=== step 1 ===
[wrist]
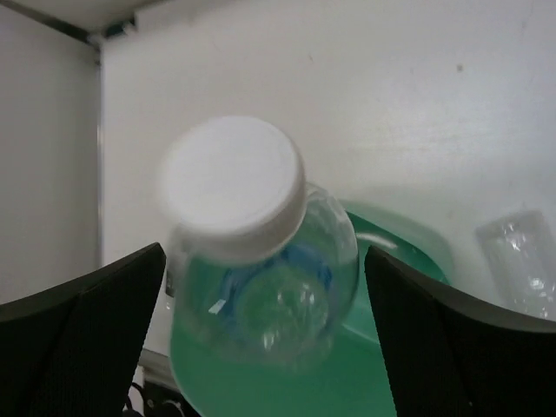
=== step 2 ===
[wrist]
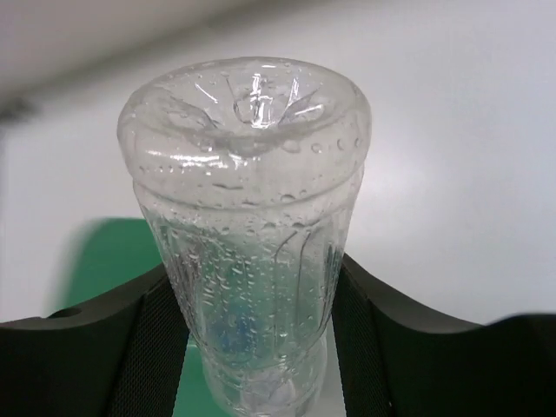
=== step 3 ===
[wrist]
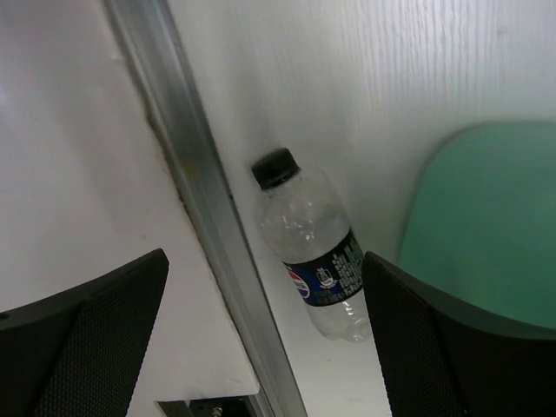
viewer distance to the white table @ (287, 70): 22.9 cm.
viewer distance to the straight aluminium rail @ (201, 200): 28.1 cm.
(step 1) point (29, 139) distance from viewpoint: 70.8 cm.
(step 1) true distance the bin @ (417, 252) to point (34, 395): 43.6 cm.
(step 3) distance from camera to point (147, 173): 26.8 cm.
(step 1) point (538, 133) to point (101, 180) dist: 80.4 cm.
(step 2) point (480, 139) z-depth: 45.0 cm.
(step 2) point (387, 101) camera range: 49.9 cm.
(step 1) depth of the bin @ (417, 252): 44.1 cm.
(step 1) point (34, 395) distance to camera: 7.3 cm.
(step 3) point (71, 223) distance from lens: 29.7 cm.
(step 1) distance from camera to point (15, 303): 8.1 cm.
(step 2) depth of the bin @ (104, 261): 33.8 cm.
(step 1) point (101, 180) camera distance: 77.6 cm.
